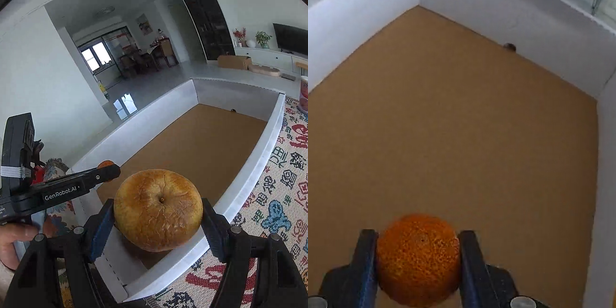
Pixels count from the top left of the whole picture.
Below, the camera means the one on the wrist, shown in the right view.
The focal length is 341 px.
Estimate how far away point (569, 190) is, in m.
0.310
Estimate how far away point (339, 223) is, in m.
0.233
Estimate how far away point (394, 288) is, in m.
0.103
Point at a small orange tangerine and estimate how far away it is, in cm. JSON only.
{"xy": [418, 267], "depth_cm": 10.1}
